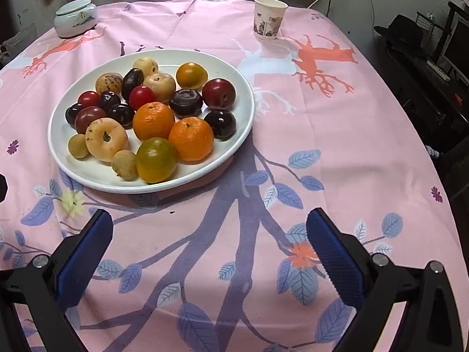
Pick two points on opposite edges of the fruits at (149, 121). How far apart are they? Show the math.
True span ≈ 4.5 cm
Edge pixels: (132, 123), (174, 119)
Span in pixels = sqrt((174 - 132)^2 + (123 - 119)^2) = 42 px
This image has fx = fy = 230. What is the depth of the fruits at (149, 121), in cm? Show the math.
Distance = focal length * true span / span in pixels = 230 * 4.5 / 42 = 24.6 cm
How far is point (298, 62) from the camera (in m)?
0.38
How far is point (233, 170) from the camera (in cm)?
24.1
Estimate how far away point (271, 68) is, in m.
0.37
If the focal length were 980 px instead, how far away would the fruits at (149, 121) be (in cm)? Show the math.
Distance = focal length * true span / span in pixels = 980 * 4.5 / 42 = 105.0 cm
